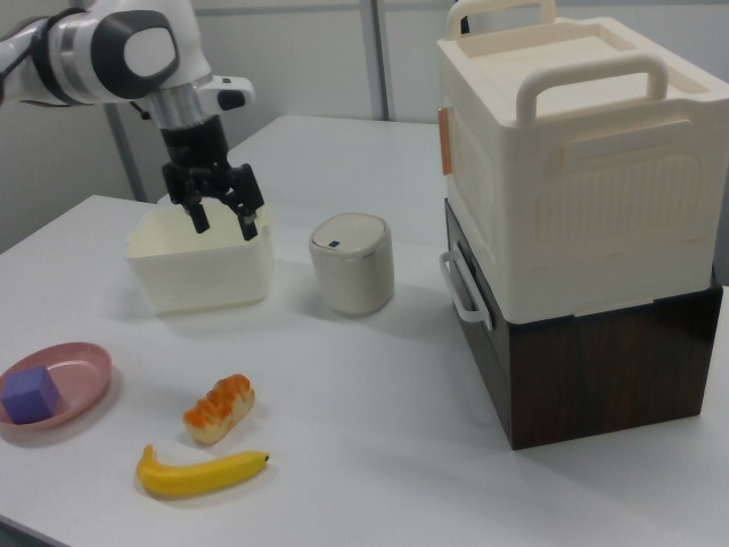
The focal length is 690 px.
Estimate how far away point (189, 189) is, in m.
0.924
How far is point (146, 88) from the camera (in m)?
0.757
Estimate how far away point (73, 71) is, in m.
0.729
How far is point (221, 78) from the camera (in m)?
0.869
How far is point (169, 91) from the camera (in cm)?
81.6
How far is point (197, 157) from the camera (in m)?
0.866
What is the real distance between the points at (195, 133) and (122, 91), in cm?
12.6
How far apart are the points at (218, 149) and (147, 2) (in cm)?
19.0
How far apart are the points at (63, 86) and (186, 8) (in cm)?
16.7
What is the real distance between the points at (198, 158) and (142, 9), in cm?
18.6
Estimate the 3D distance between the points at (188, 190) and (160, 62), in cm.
21.0
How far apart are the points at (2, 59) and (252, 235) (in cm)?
34.9
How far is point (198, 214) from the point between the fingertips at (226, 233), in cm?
5.0
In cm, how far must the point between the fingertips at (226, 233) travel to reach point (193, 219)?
5.1
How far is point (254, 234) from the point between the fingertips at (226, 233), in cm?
5.5
